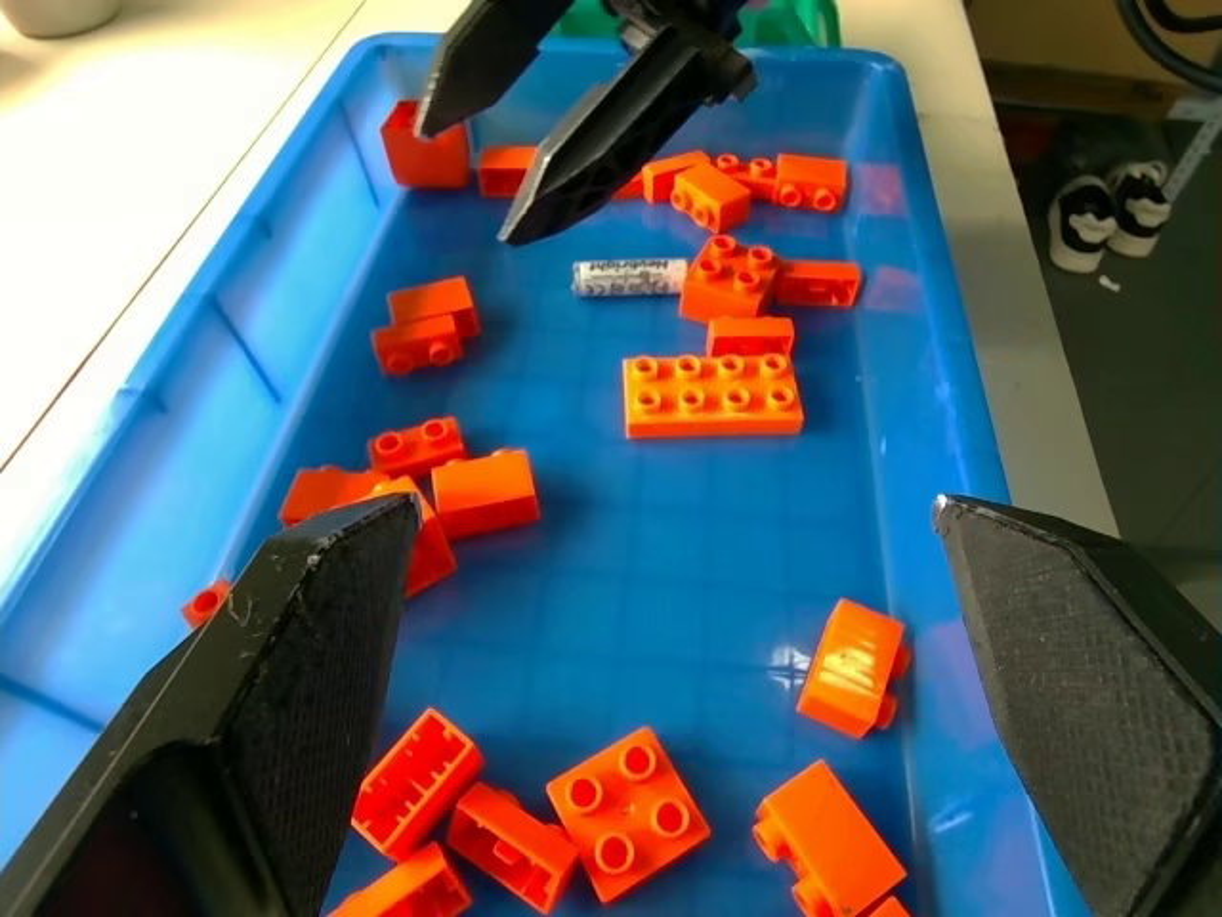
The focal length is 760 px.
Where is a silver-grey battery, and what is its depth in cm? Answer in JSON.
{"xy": [634, 276], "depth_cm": 27.8}
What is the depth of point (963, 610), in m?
0.093
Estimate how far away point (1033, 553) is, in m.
0.077
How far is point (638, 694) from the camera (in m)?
0.199
